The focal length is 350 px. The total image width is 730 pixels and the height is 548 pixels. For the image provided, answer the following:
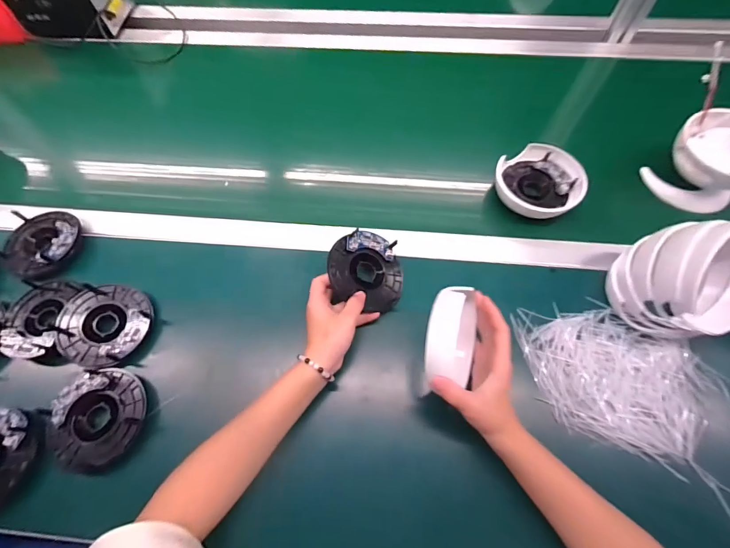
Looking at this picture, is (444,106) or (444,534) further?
(444,106)

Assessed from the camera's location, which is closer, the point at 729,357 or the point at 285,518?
the point at 285,518

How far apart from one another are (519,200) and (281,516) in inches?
18.86

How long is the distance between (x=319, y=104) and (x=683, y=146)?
882mm

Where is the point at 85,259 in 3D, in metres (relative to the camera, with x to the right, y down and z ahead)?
(-0.387, -0.021, 0.488)

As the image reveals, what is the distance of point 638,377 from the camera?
1.319 ft

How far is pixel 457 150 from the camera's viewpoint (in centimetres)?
105.7

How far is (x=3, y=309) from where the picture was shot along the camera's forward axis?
45.3 cm

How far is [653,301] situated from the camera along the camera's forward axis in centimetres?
38.2

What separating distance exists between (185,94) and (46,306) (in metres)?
0.678

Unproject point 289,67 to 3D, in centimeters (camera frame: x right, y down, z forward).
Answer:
(-21.2, -57.5, 98.4)

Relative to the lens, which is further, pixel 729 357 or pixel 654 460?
pixel 729 357

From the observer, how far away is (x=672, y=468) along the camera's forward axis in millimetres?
367

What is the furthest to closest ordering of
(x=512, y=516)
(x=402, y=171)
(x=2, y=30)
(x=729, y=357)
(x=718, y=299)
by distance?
1. (x=402, y=171)
2. (x=2, y=30)
3. (x=729, y=357)
4. (x=718, y=299)
5. (x=512, y=516)

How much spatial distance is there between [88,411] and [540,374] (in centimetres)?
51.3

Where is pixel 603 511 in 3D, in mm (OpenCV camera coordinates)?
(209, 208, 310)

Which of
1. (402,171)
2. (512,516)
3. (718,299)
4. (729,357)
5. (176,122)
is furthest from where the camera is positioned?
(402,171)

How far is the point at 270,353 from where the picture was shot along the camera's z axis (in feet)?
1.856

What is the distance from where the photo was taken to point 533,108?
886mm

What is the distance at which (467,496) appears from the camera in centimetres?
35.3

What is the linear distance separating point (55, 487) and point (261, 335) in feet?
0.916

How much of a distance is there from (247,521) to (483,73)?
1.055m

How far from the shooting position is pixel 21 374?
44.1cm
